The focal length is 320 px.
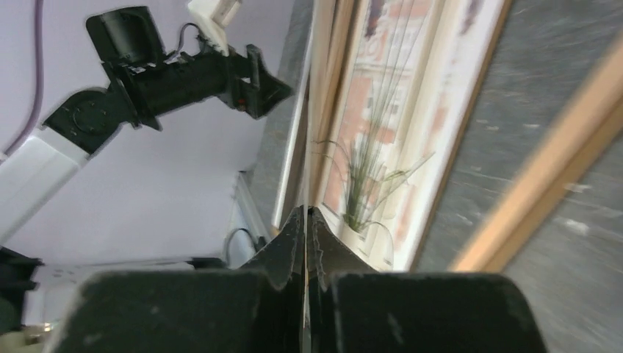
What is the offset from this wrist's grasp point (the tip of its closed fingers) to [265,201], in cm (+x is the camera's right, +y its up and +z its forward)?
(-8.5, -3.1, 47.5)

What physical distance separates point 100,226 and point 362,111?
663 mm

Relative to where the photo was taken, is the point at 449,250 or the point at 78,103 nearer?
the point at 449,250

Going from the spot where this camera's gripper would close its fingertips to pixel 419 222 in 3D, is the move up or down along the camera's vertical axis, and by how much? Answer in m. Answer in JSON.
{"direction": "down", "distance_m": 0.024}

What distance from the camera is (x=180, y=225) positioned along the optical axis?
0.798 m

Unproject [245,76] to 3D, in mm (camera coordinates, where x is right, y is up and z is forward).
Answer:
(-85, 133, 416)

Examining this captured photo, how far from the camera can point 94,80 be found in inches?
21.75

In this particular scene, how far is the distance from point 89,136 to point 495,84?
1.316 feet

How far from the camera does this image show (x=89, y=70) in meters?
0.543

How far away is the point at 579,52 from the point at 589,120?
1.96 inches

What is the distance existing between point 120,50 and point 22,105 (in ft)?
1.149

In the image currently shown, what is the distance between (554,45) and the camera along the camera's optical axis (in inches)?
7.86

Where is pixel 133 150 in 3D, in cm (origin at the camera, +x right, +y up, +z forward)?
(-36.4, 5.6, 65.2)

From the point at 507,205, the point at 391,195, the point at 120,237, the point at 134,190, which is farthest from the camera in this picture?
the point at 120,237

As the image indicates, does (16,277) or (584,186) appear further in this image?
(16,277)

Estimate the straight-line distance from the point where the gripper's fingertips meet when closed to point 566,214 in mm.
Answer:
164

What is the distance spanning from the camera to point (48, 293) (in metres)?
0.388

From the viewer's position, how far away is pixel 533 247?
0.682 feet

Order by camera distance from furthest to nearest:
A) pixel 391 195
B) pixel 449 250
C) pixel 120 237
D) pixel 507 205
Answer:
pixel 120 237
pixel 391 195
pixel 449 250
pixel 507 205

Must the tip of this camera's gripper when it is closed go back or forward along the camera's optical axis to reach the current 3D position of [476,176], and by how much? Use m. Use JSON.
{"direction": "forward", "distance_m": 0.095}

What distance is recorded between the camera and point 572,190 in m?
0.190

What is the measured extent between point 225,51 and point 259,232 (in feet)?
1.216

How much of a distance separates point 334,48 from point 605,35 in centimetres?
28.5

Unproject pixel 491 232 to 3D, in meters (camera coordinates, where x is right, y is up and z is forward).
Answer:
(0.124, -0.038, 0.215)

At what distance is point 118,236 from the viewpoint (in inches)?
29.18

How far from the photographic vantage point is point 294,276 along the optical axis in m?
0.069
